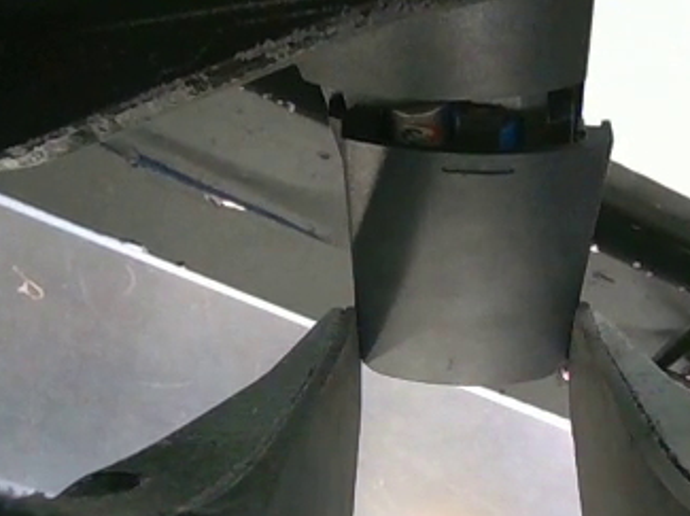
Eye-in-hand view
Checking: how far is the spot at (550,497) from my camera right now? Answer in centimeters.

Its depth is about 50.5 centimeters.

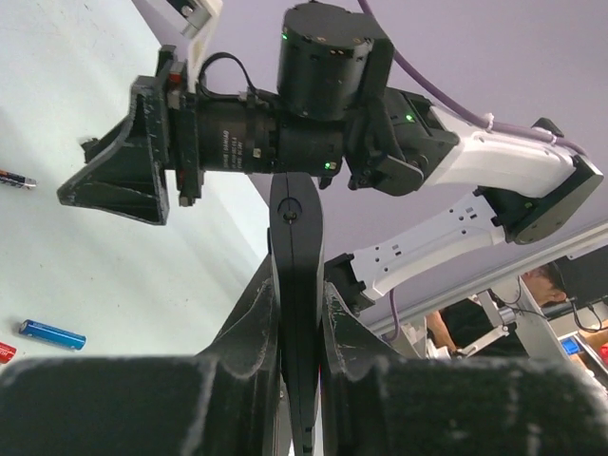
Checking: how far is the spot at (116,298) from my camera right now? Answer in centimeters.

Its depth is about 33.6 centimeters.

